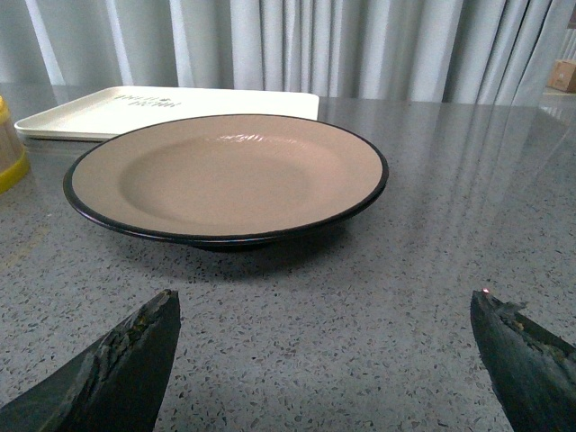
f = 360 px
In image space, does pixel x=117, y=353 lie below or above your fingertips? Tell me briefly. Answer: In the photo, pixel x=117, y=353 is below the fingertips.
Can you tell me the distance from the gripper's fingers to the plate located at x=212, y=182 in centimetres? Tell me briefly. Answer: approx 21.2 cm
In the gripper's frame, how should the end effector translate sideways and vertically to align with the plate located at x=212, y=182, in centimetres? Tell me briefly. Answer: You'd move 7.1 cm left and 5.0 cm down.
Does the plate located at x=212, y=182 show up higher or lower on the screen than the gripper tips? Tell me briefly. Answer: In the shot, the plate located at x=212, y=182 appears higher than the gripper tips.
